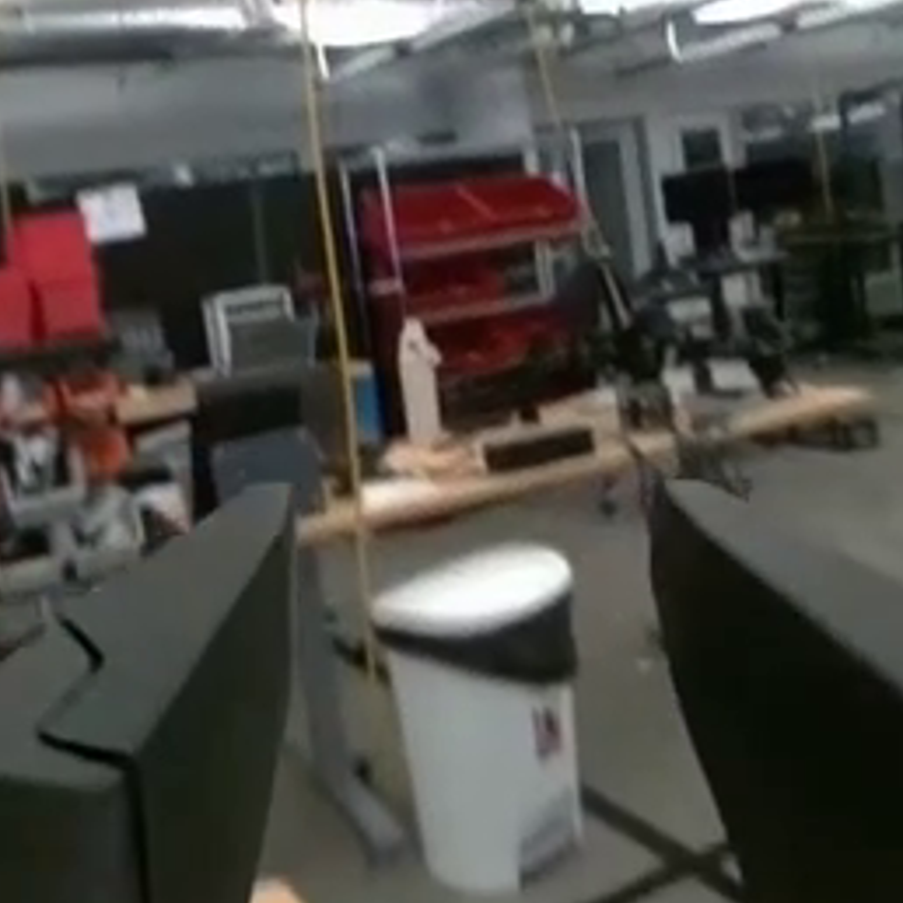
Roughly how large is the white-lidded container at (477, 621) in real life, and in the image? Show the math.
Actual span ≈ 65.2 cm
Edge pixels: (463, 558), (532, 873)
Span in pixels = √((532 - 463)² + (873 - 558)²) = 322 px
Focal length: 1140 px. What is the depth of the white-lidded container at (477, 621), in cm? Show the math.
Depth = focal length × actual span / span in pixels = 1140 × 65.2 / 322 = 230.8 cm
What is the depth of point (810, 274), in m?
6.17
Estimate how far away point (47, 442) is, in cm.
225.6
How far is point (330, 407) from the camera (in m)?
2.48
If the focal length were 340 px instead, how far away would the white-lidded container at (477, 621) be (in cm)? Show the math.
Depth = focal length × actual span / span in pixels = 340 × 65.2 / 322 = 68.8 cm
